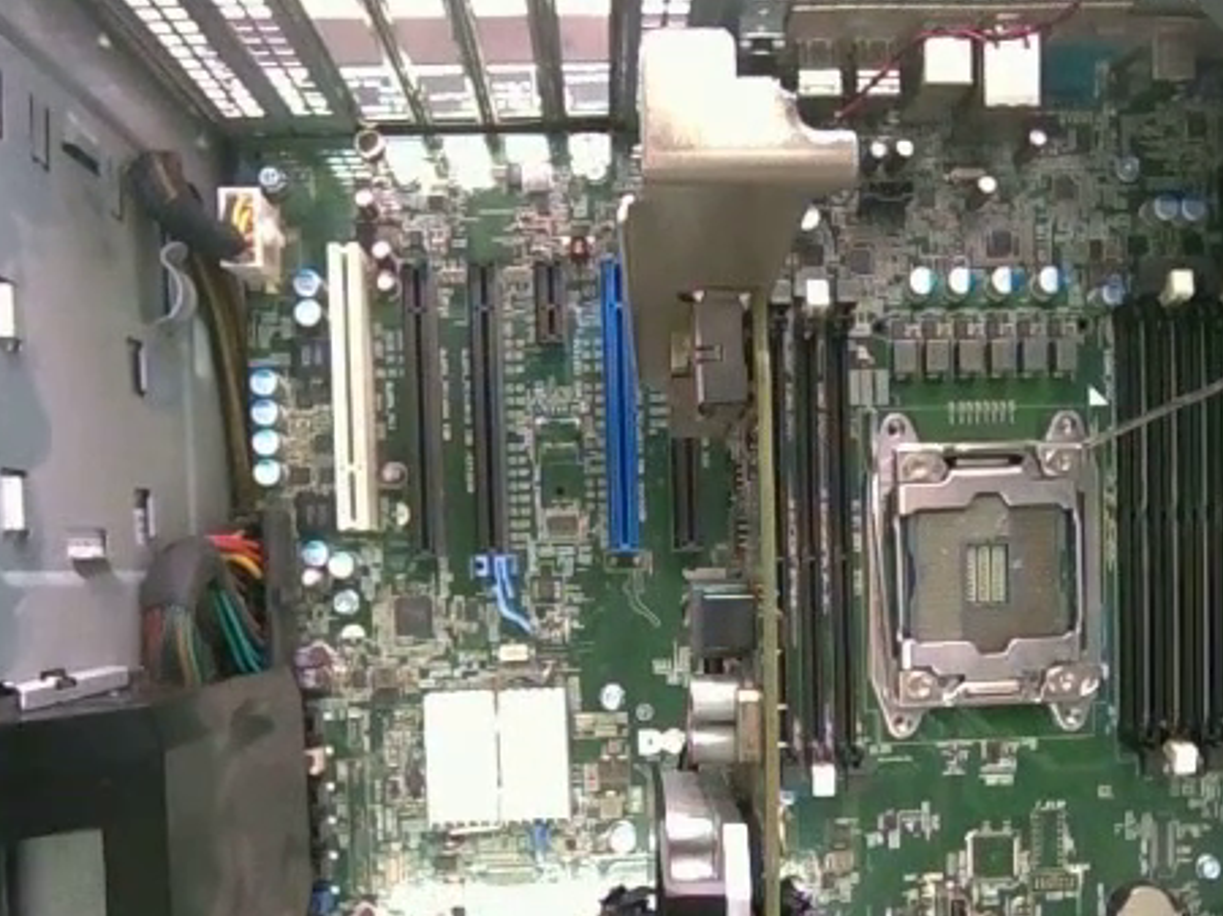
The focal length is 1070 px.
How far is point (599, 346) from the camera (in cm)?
33.6
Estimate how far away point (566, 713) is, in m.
0.339
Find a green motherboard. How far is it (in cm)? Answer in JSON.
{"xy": [966, 843], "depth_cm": 34.8}
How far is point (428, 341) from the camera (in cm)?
33.2
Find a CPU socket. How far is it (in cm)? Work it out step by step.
Pixel: (982, 539)
Opposite edges: (982, 445), (986, 706)
Apparent size = √((986 − 982)² + (706 − 445)²) = 261 px
Physical size ≈ 8.3 cm
Depth = focal length × physical size ÷ apparent size = 1070 × 8.3 ÷ 261 = 34.0 cm
